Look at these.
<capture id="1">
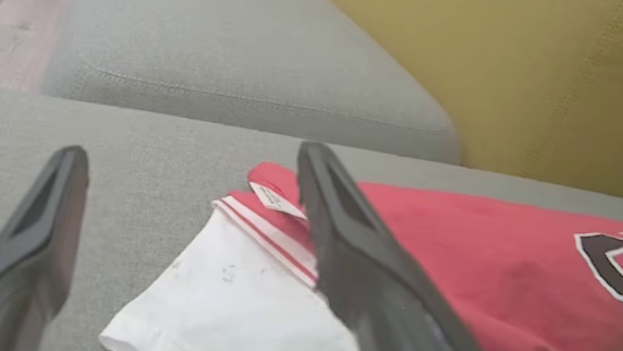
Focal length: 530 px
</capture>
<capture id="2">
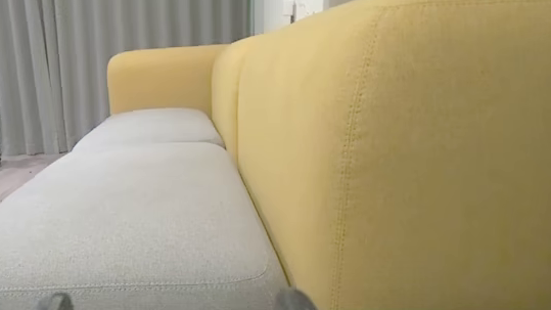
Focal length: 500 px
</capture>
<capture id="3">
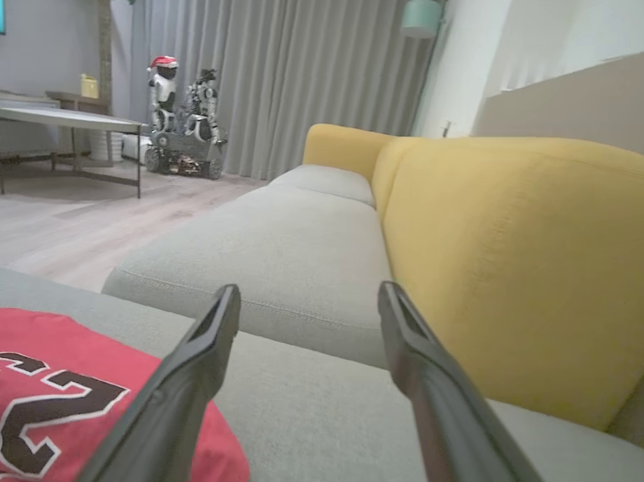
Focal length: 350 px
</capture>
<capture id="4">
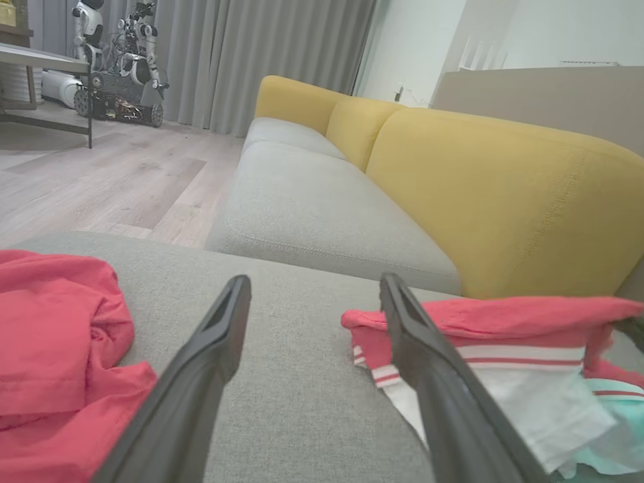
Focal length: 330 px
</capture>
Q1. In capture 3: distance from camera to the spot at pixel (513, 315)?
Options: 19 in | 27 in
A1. 19 in

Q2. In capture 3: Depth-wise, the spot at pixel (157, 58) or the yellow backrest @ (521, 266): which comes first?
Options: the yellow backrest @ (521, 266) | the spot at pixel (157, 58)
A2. the yellow backrest @ (521, 266)

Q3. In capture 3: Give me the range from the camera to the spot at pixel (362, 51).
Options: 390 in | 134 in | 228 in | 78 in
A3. 134 in

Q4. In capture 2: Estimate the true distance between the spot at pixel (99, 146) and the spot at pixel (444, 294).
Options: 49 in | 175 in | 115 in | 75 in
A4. 49 in

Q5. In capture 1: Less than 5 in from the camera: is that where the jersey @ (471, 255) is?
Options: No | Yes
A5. No

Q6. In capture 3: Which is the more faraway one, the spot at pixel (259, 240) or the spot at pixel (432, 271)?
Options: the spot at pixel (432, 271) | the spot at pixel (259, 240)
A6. the spot at pixel (259, 240)

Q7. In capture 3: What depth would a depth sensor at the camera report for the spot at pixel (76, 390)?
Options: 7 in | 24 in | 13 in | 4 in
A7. 7 in

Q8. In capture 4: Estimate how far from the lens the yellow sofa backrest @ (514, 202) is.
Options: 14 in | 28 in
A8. 28 in

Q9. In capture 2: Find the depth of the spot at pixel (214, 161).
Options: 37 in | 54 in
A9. 54 in

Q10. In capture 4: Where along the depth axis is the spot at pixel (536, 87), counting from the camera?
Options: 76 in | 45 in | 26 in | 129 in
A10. 45 in

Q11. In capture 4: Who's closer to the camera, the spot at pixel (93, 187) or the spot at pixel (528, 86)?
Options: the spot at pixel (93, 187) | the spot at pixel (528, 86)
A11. the spot at pixel (528, 86)

